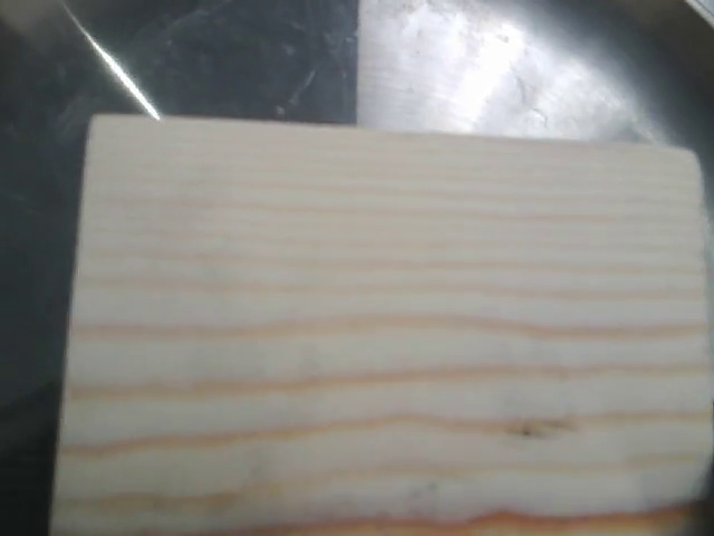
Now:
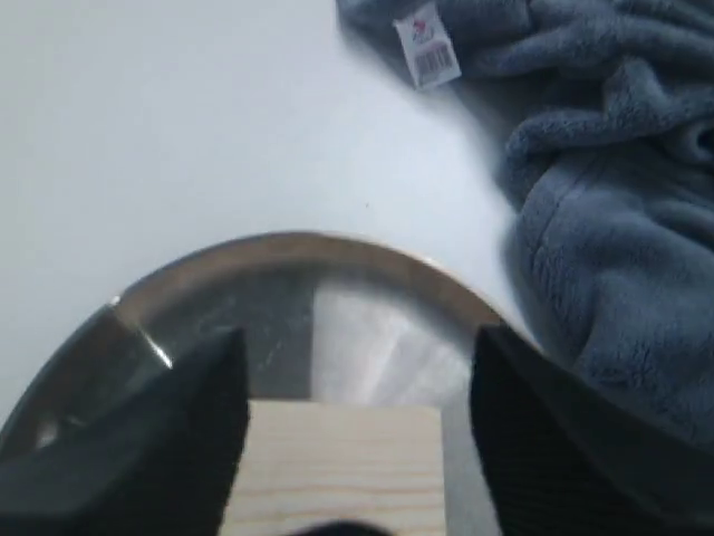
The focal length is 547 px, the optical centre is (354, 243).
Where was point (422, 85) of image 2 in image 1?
out of view
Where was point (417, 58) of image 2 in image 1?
out of view
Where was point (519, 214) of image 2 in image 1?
out of view
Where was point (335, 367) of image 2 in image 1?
[405, 121]
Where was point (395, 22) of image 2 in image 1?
out of view
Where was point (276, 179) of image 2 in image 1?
out of view
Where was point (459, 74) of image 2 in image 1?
out of view
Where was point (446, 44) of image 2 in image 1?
out of view
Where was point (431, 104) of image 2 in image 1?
out of view
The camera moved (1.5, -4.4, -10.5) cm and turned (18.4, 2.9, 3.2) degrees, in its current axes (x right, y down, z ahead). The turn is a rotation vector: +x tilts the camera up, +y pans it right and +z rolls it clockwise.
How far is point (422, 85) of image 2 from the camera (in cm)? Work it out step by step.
In image 1: out of view, so can't triangulate
Depth: about 34.5 cm
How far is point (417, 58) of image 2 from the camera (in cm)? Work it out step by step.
In image 1: out of view, so can't triangulate
Depth: about 33.6 cm
